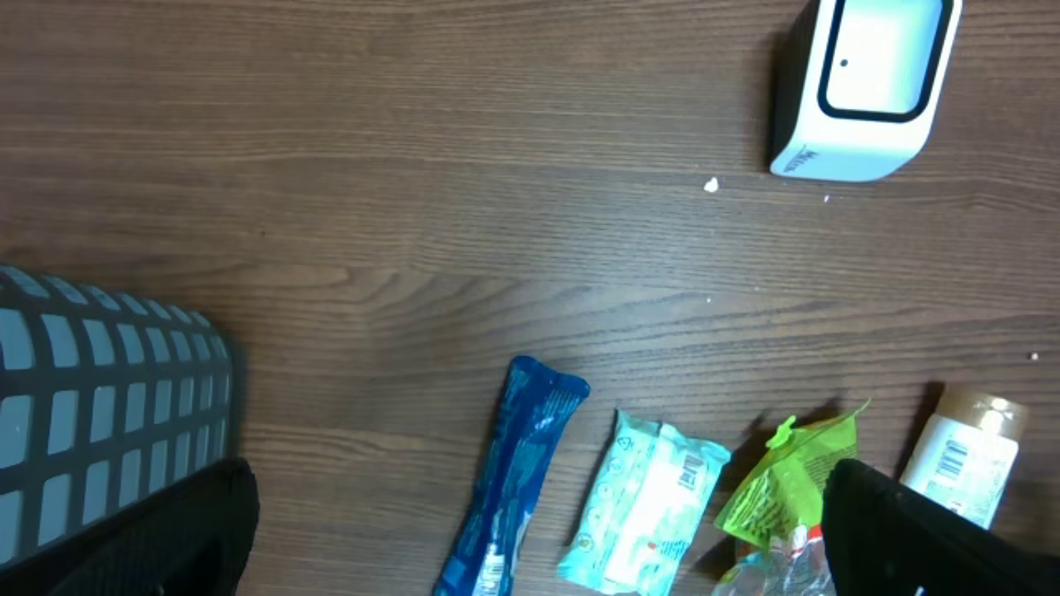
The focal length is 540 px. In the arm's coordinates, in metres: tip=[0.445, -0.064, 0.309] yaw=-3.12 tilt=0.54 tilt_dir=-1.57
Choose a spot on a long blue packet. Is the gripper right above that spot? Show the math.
Long blue packet: at (547, 394)
Spot straight below the gripper: (525, 382)
Error right in the picture ≈ 0.016 m
Error up in the picture ≈ -0.008 m
Picture right, in the arm's axes = (cos(yaw), sin(yaw)) = (cos(-3.12), sin(-3.12)) = (-1.000, -0.022)
Picture up, in the arm's axes = (-sin(yaw), cos(yaw)) = (0.022, -1.000)
Move = error right * picture right + error up * picture up = 0.016 * (-1.000, -0.022) + (-0.008) * (0.022, -1.000) = (-0.016, 0.008) m
Goal = tip + move = (0.445, -0.064) + (-0.016, 0.008) = (0.429, -0.056) m
Distance to move = sqrt((-0.016)^2 + 0.008^2) = 0.018 m
Lined up (within 0.02 m)? 0.018 < 0.02, so yes
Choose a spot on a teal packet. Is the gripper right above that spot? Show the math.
Teal packet: at (660, 469)
Spot straight below the gripper: (525, 382)
Error right in the picture ≈ 0.095 m
Error up in the picture ≈ -0.059 m
Picture right, in the arm's axes = (cos(yaw), sin(yaw)) = (cos(-3.12), sin(-3.12)) = (-1.000, -0.022)
Picture up, in the arm's axes = (-sin(yaw), cos(yaw)) = (0.022, -1.000)
Move = error right * picture right + error up * picture up = 0.095 * (-1.000, -0.022) + (-0.059) * (0.022, -1.000) = (-0.096, 0.057) m
Goal = tip + move = (0.445, -0.064) + (-0.096, 0.057) = (0.349, -0.007) m
Distance to move = sqrt((-0.096)^2 + 0.057^2) = 0.112 m
Lined up (within 0.02 m)? 0.112 >= 0.02, so no
